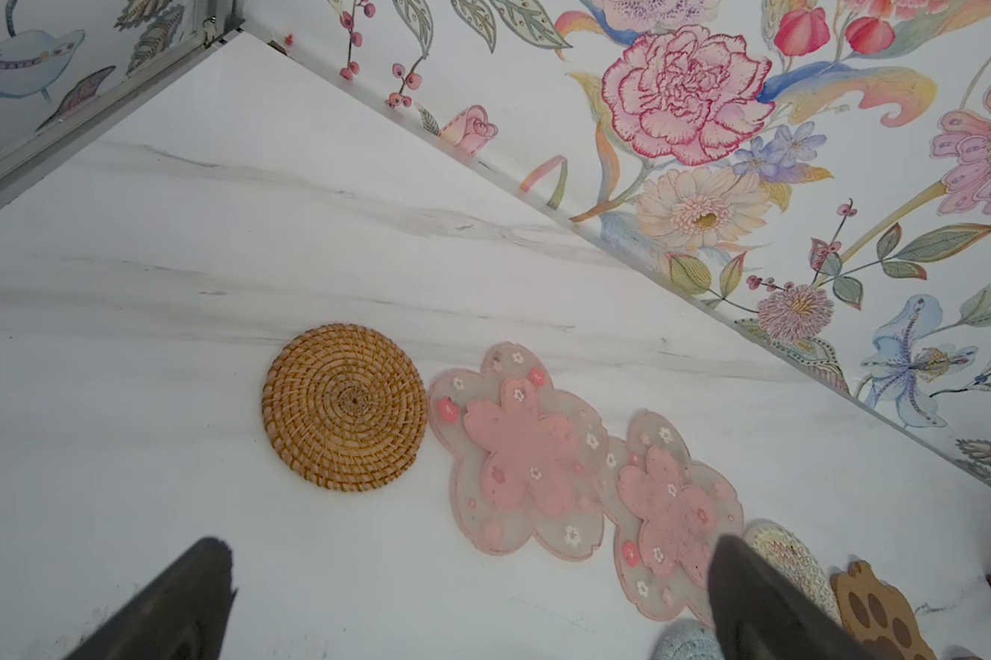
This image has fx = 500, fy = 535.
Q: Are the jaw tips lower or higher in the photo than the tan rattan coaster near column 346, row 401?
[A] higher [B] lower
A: B
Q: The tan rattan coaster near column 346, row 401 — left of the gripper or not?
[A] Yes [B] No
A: A
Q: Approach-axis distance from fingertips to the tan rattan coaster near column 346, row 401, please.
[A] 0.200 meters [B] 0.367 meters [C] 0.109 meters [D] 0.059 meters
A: A
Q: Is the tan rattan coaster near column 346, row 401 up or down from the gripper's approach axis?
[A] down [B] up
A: A
